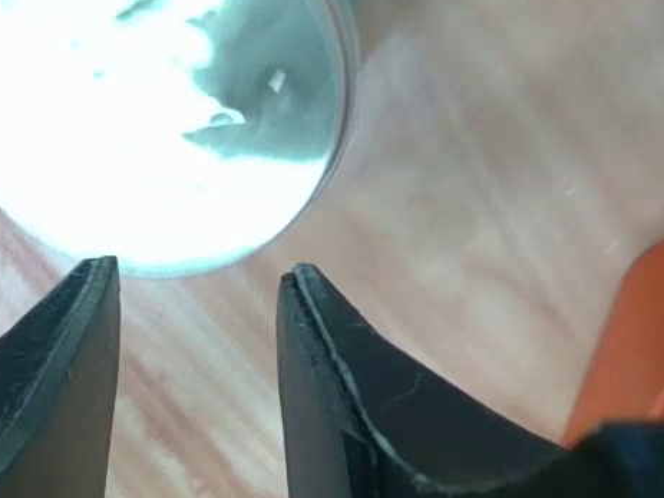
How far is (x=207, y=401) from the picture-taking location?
29.6cm

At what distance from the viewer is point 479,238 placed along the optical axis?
257 millimetres

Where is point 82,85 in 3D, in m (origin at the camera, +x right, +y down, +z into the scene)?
(-0.049, -0.032, 0.175)

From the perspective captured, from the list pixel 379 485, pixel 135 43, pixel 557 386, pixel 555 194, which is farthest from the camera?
pixel 557 386

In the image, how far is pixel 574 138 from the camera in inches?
9.47

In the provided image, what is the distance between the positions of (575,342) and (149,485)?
14.8cm

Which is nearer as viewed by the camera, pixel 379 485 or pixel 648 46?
pixel 379 485

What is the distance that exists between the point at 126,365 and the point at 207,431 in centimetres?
3.4

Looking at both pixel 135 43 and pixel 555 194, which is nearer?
pixel 135 43

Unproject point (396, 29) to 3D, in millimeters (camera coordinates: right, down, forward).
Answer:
(15, -55, 233)

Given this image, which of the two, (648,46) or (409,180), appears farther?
(409,180)

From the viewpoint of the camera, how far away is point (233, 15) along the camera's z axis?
0.545 ft

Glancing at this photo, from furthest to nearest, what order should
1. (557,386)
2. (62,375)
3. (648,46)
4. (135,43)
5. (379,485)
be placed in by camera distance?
(557,386)
(648,46)
(135,43)
(62,375)
(379,485)

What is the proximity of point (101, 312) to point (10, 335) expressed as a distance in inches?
0.56

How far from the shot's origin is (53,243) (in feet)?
0.633

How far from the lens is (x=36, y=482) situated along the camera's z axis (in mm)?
73

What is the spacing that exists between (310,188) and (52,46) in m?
0.057

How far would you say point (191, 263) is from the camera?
19.2cm

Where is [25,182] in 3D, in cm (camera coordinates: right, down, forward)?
(-6.4, -1.4, 18.6)

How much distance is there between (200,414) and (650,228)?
144 mm

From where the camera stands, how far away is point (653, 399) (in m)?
0.213

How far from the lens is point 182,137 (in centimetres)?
17.8

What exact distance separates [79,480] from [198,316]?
0.185m
